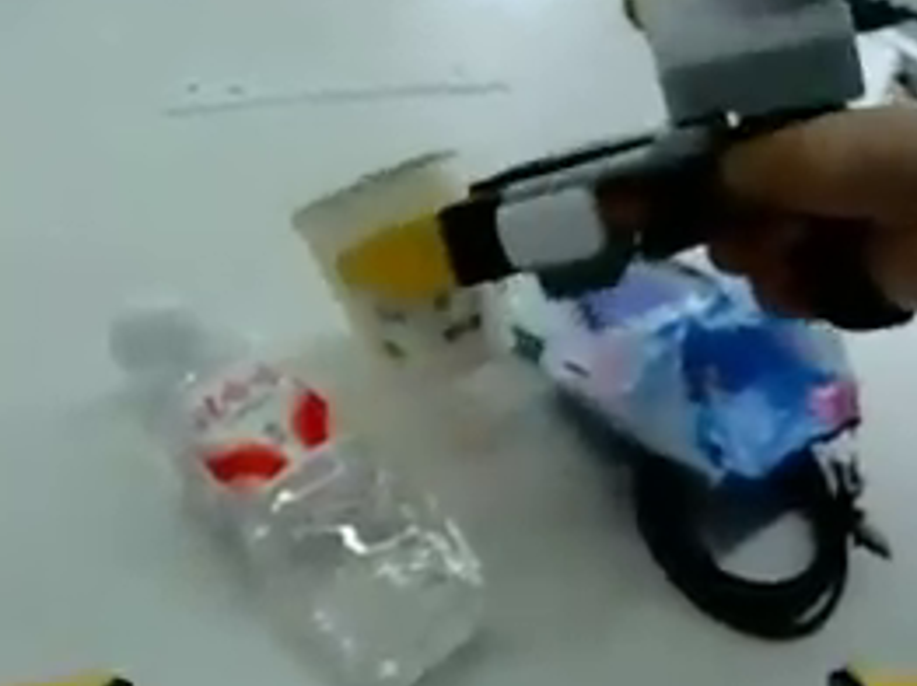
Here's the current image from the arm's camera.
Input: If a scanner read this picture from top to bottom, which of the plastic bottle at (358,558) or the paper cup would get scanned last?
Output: the plastic bottle
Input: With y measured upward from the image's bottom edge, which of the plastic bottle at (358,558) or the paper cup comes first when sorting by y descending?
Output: the paper cup
